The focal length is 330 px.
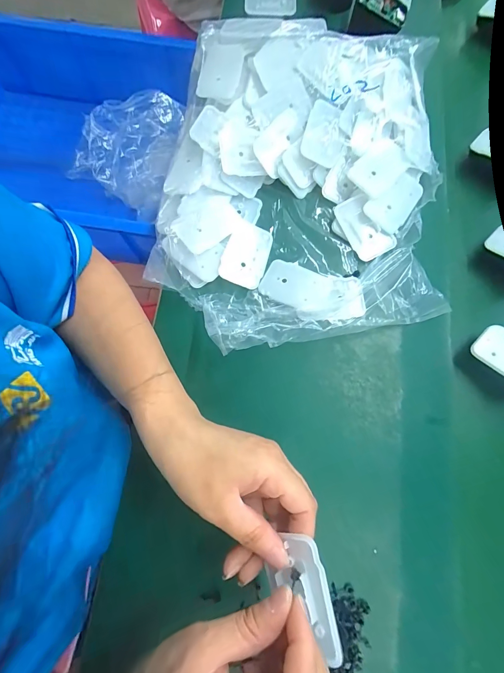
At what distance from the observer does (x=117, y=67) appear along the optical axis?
2.084 feet

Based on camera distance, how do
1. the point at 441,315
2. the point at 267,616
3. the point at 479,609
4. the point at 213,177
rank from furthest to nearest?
1. the point at 479,609
2. the point at 213,177
3. the point at 441,315
4. the point at 267,616

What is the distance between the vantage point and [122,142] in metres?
0.622

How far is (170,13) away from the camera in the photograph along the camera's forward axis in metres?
0.748

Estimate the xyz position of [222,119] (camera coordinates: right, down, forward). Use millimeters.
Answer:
(-32, -236, 356)

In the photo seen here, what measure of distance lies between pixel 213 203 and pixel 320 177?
12.3cm

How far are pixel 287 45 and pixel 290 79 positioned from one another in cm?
4.5

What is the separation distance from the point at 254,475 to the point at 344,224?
0.273 m

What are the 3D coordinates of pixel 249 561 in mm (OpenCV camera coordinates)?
(-2, 149, 217)

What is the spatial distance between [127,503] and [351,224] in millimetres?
345

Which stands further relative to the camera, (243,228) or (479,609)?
(479,609)

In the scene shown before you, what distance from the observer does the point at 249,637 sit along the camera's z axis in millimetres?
181

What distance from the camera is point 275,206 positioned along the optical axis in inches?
14.50

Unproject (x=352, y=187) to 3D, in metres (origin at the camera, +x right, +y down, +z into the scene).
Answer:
(0.111, -0.165, 0.365)

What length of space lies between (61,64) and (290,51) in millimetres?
545

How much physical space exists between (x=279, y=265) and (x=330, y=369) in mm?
119

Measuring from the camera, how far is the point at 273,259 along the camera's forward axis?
1.147 ft

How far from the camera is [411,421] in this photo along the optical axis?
306 millimetres

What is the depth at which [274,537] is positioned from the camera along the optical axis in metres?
0.203

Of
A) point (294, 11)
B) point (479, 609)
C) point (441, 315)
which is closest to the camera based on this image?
point (441, 315)

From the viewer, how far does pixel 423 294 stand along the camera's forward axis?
0.314m

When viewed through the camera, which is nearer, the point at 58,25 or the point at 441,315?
the point at 441,315

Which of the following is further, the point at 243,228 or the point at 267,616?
the point at 243,228
